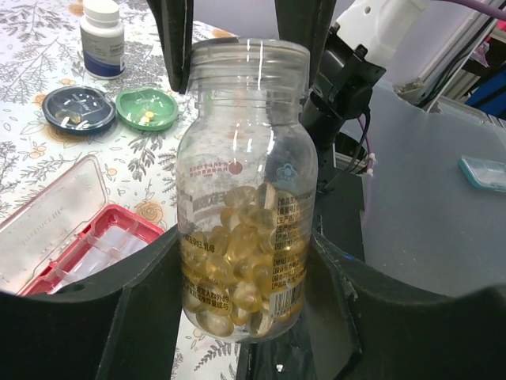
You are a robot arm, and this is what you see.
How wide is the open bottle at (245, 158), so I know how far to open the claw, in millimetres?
46 millimetres

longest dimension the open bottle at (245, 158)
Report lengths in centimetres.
9.8 centimetres

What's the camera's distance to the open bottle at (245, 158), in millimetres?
89 millimetres

